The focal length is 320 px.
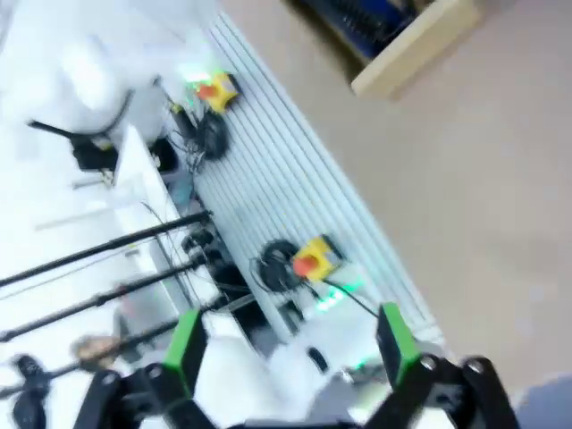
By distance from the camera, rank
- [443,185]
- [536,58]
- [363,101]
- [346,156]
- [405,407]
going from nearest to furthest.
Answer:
[405,407] < [536,58] < [443,185] < [363,101] < [346,156]

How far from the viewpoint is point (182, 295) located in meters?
1.08

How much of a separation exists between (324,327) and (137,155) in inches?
38.49

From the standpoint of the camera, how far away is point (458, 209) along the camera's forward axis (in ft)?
1.26

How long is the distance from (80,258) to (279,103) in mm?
568

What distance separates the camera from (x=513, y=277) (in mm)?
345

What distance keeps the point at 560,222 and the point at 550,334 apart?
0.511 ft

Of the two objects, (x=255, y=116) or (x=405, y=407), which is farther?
(x=255, y=116)

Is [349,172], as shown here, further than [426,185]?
Yes

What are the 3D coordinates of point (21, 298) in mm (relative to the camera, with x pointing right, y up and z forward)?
(-1736, -511, 1570)

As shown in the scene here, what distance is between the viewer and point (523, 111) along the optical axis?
0.953 feet

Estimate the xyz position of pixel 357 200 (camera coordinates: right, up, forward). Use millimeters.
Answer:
(144, 42, 654)

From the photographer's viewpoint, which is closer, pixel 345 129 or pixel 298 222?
pixel 345 129

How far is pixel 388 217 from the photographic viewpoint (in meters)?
0.46

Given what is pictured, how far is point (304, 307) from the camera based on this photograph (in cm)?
82.0

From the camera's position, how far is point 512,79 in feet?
0.94

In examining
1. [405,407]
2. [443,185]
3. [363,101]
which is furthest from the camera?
[363,101]

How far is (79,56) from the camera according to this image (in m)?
0.59

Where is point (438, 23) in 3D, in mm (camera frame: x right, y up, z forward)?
(157, 205, 267)

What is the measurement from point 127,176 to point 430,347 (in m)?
1.29

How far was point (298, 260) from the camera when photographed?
68.2 cm

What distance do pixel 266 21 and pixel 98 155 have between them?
1.87 metres

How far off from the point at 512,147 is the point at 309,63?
0.33 metres
